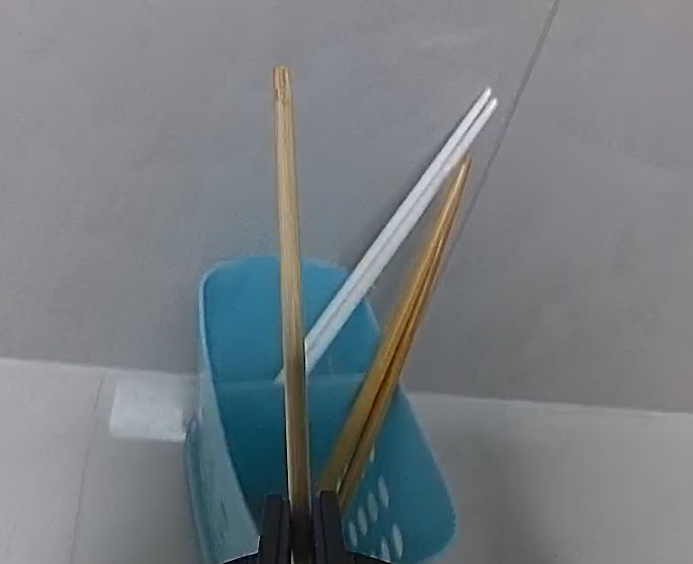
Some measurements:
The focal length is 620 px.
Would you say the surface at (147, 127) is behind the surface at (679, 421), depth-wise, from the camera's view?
no

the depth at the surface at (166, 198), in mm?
307 mm

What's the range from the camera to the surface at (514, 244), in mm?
354 mm

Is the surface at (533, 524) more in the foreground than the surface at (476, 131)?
no

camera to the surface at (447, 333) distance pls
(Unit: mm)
399 mm

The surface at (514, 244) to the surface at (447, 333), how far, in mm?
78 mm

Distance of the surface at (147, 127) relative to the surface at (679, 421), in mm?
499 mm

